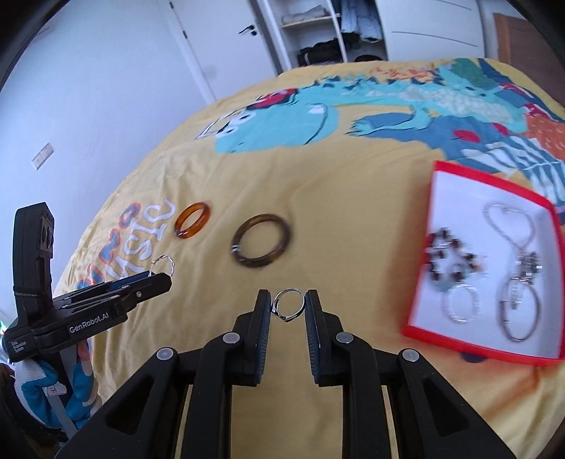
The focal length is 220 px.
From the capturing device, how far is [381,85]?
49.9cm

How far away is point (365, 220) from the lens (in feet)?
0.77

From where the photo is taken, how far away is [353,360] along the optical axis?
62mm

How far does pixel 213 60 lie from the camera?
1.49 metres

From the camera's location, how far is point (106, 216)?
0.52 metres

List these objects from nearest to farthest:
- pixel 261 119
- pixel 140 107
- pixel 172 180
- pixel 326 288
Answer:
1. pixel 326 288
2. pixel 172 180
3. pixel 261 119
4. pixel 140 107

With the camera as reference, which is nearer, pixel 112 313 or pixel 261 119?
pixel 112 313

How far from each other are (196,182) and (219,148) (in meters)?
0.13

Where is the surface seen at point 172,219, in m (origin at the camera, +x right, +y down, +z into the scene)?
(-0.212, -0.040, 0.361)

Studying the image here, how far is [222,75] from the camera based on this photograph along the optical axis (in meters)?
1.62

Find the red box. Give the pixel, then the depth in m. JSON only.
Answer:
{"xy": [420, 310], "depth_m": 0.161}

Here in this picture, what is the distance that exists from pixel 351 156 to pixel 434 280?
221 mm

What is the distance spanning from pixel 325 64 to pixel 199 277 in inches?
62.23

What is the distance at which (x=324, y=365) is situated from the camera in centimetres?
6.5

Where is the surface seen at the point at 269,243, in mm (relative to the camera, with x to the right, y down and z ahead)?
(-21, 3, 258)

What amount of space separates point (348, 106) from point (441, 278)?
446mm

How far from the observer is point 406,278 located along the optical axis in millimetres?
182

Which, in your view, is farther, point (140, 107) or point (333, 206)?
point (140, 107)
